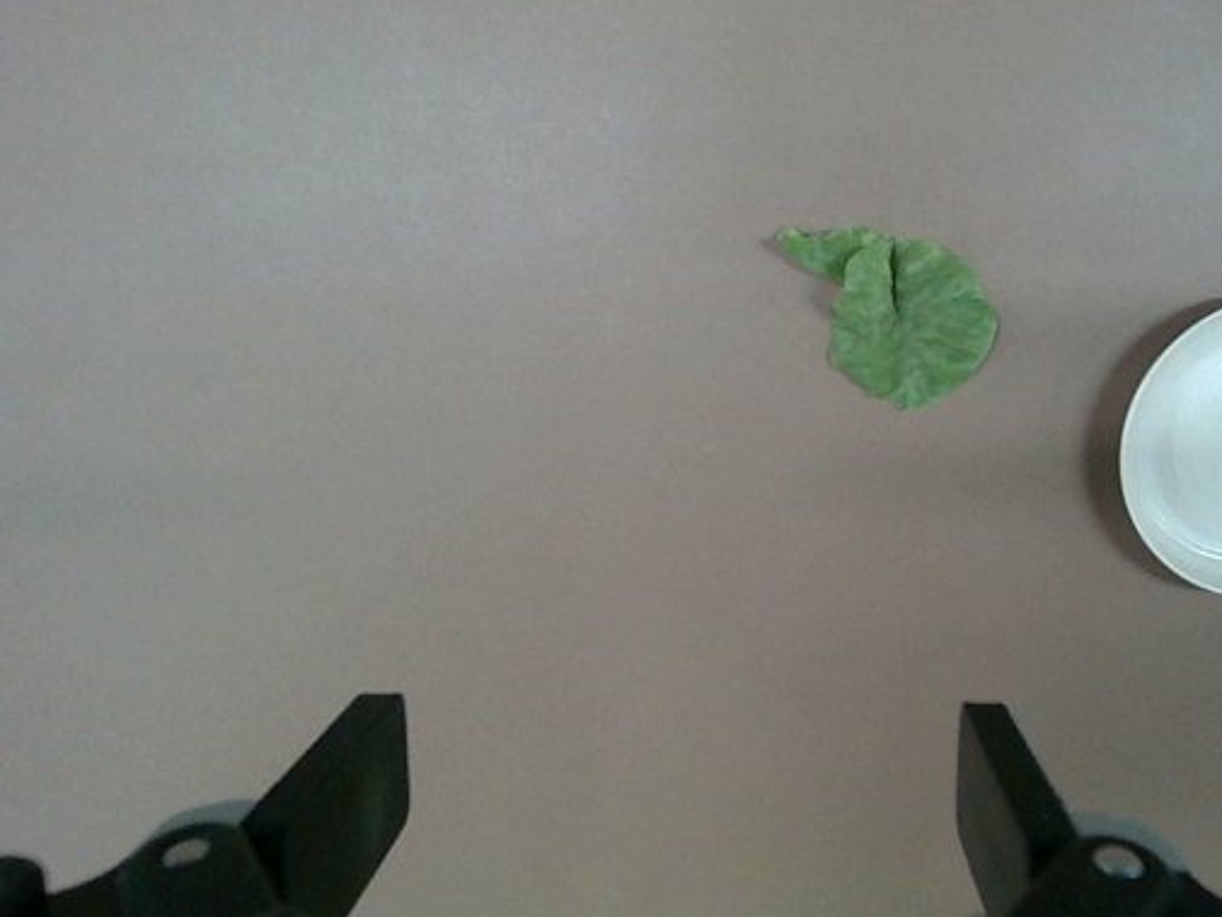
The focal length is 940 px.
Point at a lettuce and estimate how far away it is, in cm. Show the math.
Pixel: (901, 313)
Opposite edges: (864, 228), (940, 398)
Apparent span = √((940 - 864)² + (398 - 228)²) = 186 px
Physical span ≈ 12.0 cm
Distance from the camera = focal length × physical span / apparent span = 940 × 12.0 / 186 = 60.6 cm
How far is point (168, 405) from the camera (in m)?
0.620
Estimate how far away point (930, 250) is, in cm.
58.6
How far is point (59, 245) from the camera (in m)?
0.602
